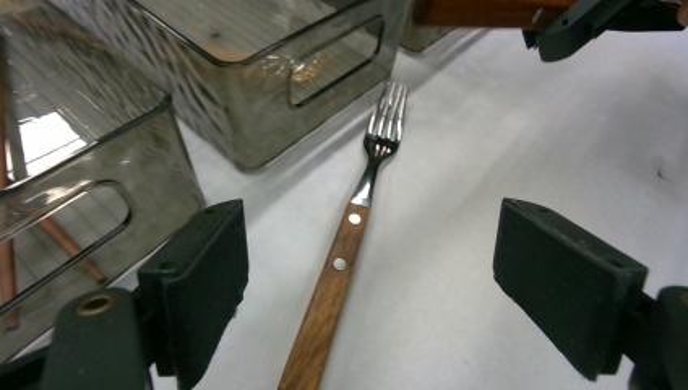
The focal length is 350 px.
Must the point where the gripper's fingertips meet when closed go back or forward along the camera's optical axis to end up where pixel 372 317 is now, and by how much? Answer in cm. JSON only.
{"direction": "forward", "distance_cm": 5.7}

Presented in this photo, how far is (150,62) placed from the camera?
0.20 m

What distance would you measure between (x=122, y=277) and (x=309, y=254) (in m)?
0.09

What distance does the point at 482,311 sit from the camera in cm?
17.8

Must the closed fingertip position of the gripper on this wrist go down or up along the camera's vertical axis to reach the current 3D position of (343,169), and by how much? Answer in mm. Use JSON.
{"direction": "up", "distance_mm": 24}

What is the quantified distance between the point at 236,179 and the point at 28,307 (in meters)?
0.11

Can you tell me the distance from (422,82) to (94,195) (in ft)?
0.78

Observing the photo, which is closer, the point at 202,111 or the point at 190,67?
the point at 190,67

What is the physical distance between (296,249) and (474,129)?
0.16m

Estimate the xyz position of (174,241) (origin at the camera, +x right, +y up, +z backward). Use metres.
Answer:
(-0.036, -0.010, -0.075)

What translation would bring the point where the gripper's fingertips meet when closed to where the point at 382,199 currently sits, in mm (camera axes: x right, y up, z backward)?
(13, 5, -99)

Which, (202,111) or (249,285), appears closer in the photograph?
(249,285)

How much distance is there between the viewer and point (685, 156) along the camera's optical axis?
26.3 cm

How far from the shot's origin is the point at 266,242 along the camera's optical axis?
0.19 m

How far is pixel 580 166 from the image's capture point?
24.6 cm

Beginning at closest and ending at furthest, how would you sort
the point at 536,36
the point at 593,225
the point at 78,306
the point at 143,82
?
1. the point at 78,306
2. the point at 143,82
3. the point at 536,36
4. the point at 593,225

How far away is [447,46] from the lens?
316 mm

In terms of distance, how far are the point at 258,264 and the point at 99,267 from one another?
69mm

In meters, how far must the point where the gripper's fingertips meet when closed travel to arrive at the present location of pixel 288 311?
0.08

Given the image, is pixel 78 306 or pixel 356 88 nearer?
pixel 78 306

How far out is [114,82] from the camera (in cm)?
17.0

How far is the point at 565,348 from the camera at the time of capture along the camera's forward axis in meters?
0.08

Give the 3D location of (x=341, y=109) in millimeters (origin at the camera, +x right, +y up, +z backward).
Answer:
(-2, 61, -250)

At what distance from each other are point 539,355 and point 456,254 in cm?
6.1

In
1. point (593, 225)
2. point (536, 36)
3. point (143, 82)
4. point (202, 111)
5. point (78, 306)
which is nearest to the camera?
point (78, 306)

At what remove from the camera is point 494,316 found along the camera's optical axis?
177 mm

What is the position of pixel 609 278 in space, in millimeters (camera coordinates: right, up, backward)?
(49, -15, -65)
